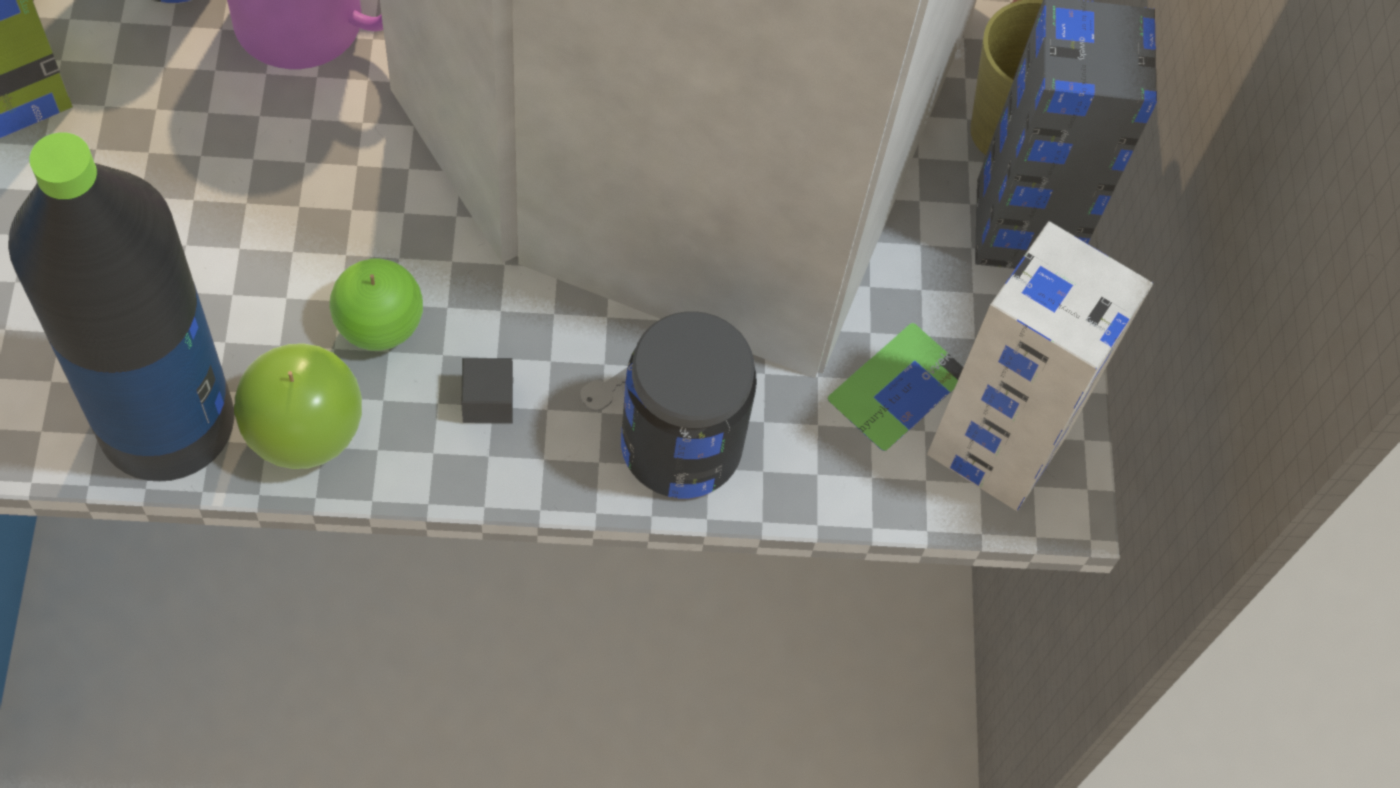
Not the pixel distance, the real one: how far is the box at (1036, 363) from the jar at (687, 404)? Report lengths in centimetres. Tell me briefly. The distance is about 21 centimeters.
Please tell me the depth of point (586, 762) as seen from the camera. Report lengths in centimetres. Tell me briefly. Maybe 206 centimeters.
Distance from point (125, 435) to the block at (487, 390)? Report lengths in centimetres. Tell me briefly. My estimate is 22 centimeters.
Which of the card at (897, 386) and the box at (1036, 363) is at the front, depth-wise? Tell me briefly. Closer: the box
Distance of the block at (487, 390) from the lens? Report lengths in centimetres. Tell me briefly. 127 centimeters from the camera.
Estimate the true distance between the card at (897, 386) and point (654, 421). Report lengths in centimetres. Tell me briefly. Roughly 21 centimeters.
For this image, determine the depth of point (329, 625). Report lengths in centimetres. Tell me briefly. About 211 centimeters from the camera.
